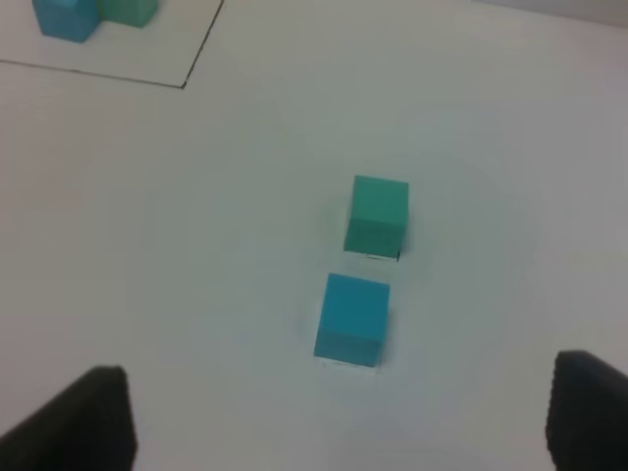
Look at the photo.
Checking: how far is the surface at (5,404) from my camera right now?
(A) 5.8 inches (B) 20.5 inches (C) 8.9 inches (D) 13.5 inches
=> D
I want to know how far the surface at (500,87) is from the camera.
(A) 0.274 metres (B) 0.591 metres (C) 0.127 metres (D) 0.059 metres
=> B
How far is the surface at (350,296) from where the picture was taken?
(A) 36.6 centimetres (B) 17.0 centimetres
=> A
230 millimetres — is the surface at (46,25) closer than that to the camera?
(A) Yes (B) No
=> B
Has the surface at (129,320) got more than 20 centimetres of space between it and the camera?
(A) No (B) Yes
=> B
